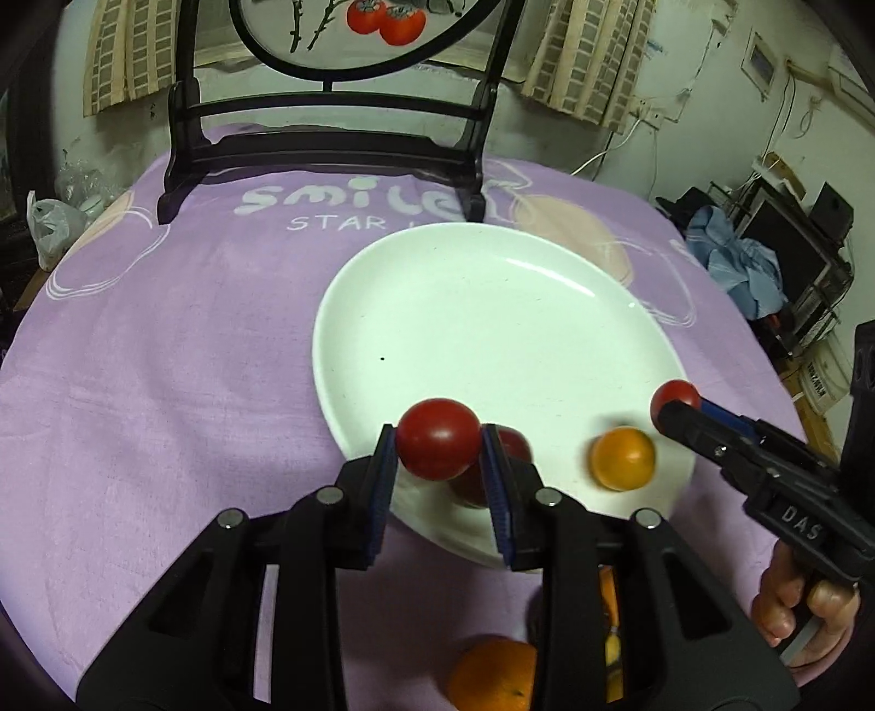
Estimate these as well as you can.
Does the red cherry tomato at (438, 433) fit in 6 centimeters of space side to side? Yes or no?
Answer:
yes
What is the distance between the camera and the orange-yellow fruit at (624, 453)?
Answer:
14.6 centimeters
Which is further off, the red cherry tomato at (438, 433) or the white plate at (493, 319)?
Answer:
the white plate
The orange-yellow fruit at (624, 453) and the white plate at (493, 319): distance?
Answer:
12.9 centimeters
